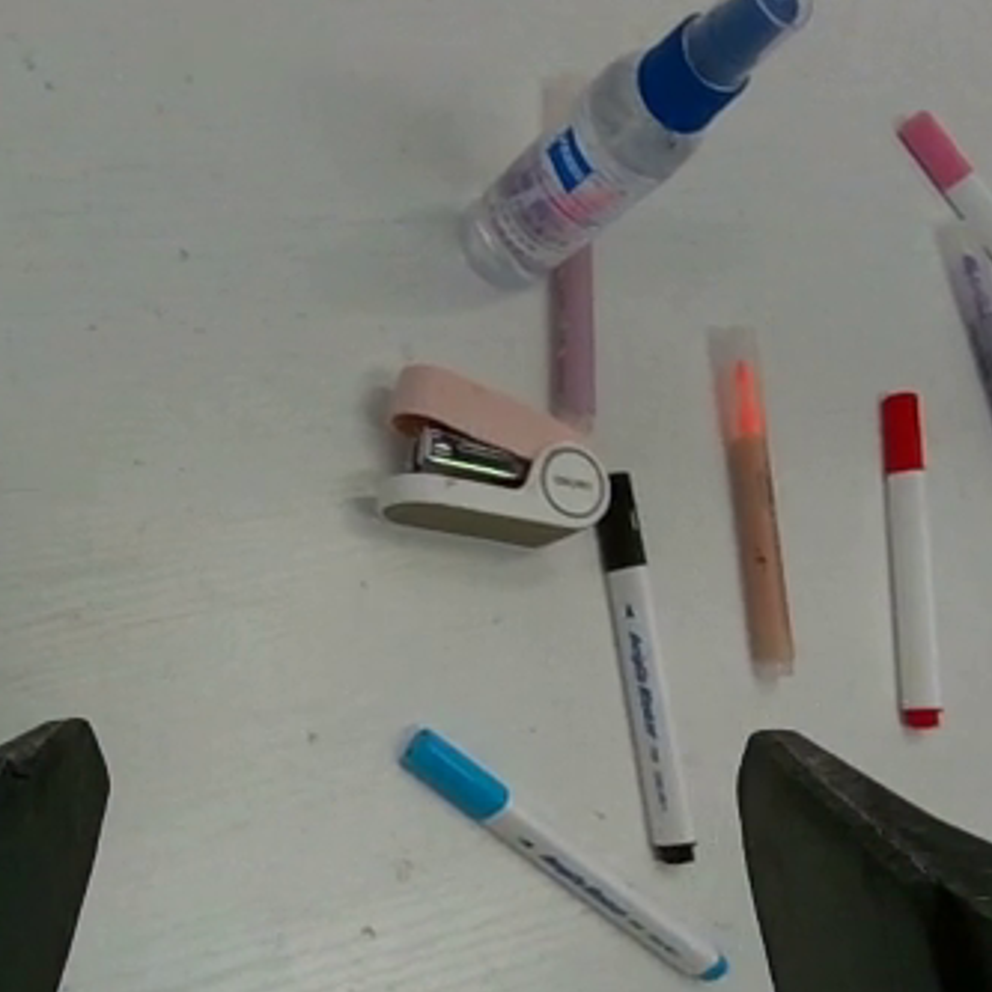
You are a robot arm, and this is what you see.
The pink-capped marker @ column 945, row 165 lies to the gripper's right.
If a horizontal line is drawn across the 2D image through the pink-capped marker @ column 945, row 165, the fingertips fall below it.
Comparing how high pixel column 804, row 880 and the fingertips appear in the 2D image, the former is lower.
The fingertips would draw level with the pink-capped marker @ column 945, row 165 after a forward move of 34.8 centimetres.
